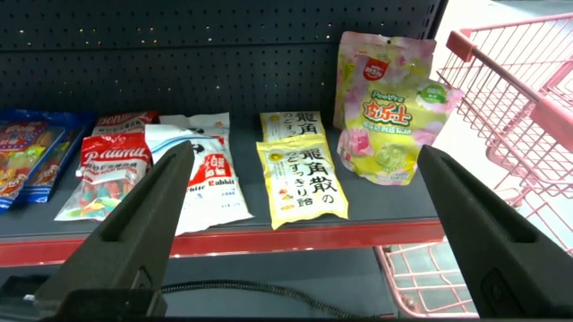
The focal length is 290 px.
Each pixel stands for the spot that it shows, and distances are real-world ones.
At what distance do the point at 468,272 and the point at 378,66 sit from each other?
41.5 centimetres

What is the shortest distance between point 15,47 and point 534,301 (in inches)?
27.85

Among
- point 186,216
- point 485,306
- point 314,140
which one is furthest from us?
point 314,140

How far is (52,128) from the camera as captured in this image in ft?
1.787

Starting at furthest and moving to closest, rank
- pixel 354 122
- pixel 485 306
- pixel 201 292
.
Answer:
1. pixel 201 292
2. pixel 354 122
3. pixel 485 306

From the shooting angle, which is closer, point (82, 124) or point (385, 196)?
point (385, 196)

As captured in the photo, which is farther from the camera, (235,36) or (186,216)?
(235,36)

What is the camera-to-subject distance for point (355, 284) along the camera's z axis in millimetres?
729

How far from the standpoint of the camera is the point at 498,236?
8.3cm

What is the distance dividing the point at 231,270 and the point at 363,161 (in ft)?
1.481

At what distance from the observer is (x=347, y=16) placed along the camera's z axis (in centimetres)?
49.9

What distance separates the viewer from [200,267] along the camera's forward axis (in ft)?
2.445

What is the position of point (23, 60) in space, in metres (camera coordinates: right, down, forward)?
(-0.456, -0.186, 0.514)

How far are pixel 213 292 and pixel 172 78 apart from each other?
49.4 centimetres

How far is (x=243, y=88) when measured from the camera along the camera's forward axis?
57.8 centimetres

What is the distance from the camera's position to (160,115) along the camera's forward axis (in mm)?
603

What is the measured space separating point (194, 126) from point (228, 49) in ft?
0.513

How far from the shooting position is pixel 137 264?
0.079 meters

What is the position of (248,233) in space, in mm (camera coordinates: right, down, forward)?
(-55, 97, 433)

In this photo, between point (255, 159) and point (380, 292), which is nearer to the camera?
point (255, 159)

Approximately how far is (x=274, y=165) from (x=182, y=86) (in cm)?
24.2

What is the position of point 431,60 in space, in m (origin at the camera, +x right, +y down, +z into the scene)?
(0.251, -0.183, 0.506)

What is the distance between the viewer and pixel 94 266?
0.071 m
